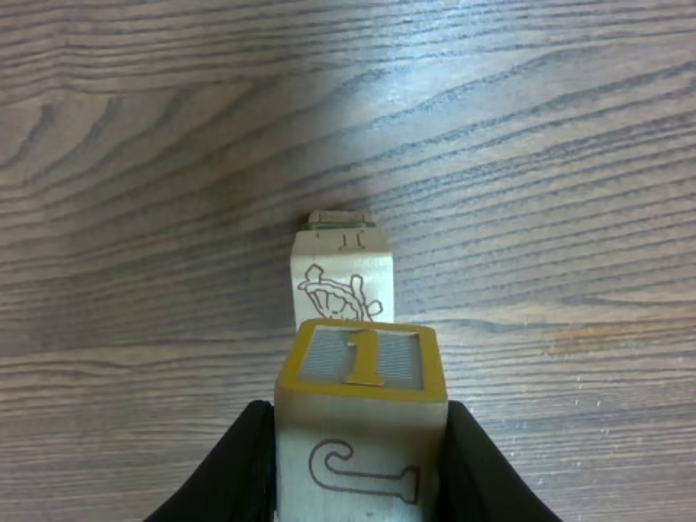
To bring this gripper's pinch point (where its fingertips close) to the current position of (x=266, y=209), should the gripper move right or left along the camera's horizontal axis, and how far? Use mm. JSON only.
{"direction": "left", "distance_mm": 37}

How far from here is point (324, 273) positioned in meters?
0.138

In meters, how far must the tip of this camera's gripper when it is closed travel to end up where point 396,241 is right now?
0.145

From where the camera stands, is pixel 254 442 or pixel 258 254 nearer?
pixel 254 442

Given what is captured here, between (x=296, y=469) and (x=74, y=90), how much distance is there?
0.654 ft

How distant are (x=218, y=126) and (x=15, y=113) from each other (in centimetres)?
9.0

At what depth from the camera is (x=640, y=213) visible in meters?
0.230

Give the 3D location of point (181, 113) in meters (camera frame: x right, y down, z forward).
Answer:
(-0.074, -0.066, 0.209)

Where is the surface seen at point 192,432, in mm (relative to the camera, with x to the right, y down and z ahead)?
(-89, 98, 265)

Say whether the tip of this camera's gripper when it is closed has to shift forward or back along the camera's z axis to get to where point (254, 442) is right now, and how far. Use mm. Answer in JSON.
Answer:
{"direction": "back", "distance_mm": 17}

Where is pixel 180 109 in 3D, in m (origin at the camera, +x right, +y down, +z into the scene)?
(-0.075, -0.067, 0.208)

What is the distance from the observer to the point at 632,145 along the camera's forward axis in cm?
21.9

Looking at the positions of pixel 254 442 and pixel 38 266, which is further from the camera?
pixel 38 266

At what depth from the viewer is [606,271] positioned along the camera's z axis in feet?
0.787

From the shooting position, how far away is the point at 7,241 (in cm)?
22.6

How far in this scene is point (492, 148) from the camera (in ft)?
0.715

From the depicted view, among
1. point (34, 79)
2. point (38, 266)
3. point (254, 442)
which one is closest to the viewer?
point (254, 442)

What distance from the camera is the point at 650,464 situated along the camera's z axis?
283 millimetres

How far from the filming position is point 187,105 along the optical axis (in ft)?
0.682

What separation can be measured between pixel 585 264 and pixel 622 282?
2.4 cm

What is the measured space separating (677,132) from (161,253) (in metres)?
0.251

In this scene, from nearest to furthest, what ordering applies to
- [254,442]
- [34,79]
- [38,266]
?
[254,442], [34,79], [38,266]

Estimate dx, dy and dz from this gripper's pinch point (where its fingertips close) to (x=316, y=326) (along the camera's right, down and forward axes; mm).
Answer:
(-5, -20, 6)

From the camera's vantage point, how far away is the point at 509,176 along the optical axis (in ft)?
0.729

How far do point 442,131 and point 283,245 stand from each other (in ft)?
0.302

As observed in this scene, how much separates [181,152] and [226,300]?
75 millimetres
